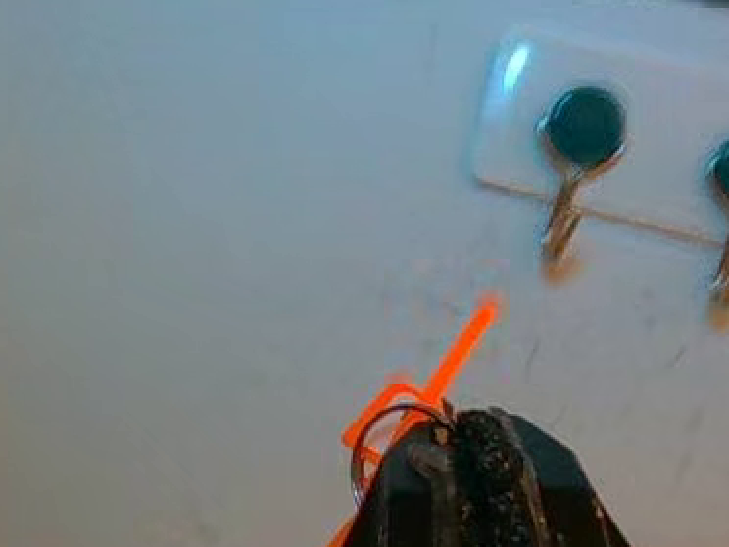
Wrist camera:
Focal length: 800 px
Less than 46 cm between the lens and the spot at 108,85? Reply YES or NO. YES.
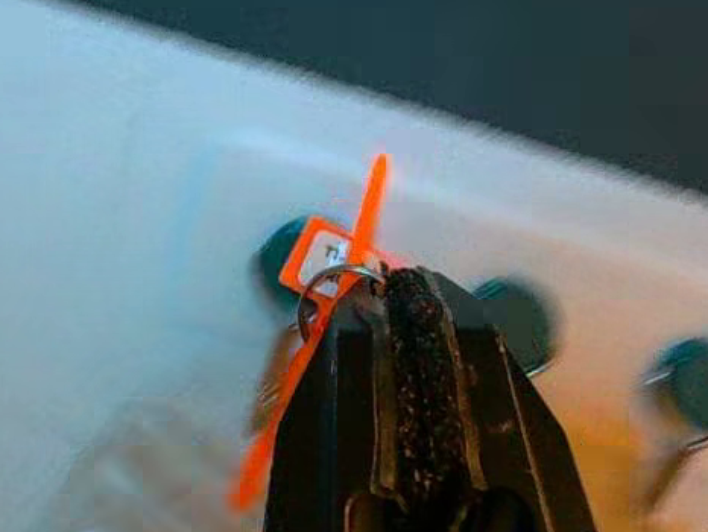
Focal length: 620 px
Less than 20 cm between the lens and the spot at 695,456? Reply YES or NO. YES.
